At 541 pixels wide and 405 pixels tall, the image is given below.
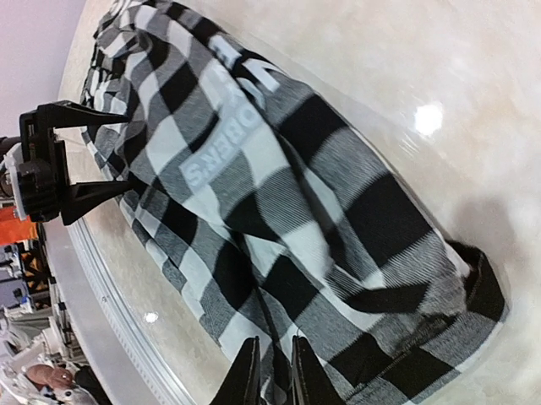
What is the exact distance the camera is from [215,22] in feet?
0.756

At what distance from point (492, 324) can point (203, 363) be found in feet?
0.944

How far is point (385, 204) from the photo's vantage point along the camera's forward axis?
0.445 feet

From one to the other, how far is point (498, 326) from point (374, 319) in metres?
0.077

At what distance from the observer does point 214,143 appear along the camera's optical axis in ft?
0.652

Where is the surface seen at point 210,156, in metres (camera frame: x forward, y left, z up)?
(0.199, 0.043, 0.032)

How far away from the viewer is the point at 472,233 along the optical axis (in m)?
0.133

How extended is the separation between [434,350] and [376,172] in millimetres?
107

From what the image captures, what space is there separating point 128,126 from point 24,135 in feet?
0.375

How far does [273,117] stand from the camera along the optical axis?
180mm

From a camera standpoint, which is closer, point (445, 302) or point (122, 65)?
point (445, 302)

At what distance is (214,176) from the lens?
197 mm

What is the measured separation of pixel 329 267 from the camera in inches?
5.75

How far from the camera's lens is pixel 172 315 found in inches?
12.29

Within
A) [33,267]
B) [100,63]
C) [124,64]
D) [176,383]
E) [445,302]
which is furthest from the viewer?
[33,267]

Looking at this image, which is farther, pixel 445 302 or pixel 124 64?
pixel 124 64

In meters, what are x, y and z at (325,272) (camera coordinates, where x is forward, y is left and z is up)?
(0.146, -0.028, -0.037)

